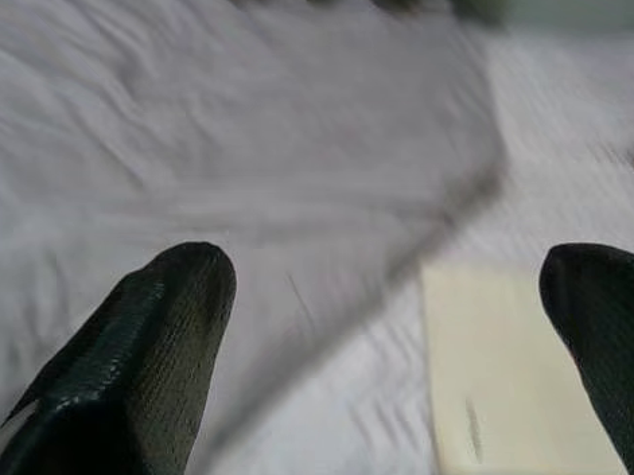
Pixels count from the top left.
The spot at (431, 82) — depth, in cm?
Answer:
77.9
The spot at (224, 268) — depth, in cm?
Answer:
10.4
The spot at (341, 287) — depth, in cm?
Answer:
43.9
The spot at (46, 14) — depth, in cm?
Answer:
86.5
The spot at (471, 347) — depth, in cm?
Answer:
43.0
